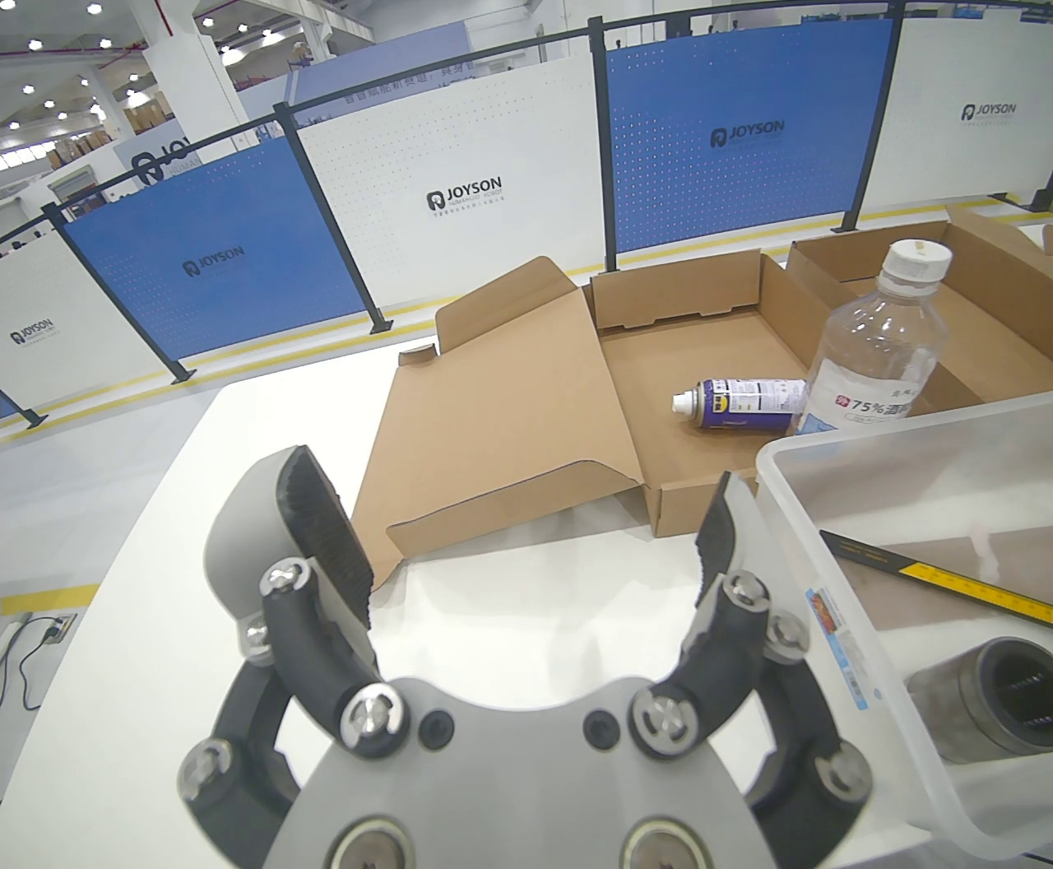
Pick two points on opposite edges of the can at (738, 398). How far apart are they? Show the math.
Actual size ≈ 4.5 cm
Edge pixels: (738, 378), (738, 429)
Size in pixels = 429 - 378 = 51 px
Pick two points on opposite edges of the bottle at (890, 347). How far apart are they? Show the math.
Actual size ≈ 6.5 cm
Edge pixels: (825, 325), (937, 363)
Size in pixels = √((937 - 825)² + (363 - 325)²) = 118 px
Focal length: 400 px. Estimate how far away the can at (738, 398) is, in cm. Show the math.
Distance from the camera = focal length × actual size / size in pixels = 400 × 4.5 / 51 = 35.3 cm
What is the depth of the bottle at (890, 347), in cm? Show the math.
Distance from the camera = focal length × actual size / size in pixels = 400 × 6.5 / 118 = 22.0 cm
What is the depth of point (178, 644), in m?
0.33
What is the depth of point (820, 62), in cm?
164.6
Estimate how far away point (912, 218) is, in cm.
219.8
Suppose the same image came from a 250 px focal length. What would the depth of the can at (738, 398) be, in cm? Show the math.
Distance from the camera = focal length × actual size / size in pixels = 250 × 4.5 / 51 = 22.1 cm
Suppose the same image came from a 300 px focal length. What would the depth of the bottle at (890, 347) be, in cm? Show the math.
Distance from the camera = focal length × actual size / size in pixels = 300 × 6.5 / 118 = 16.5 cm
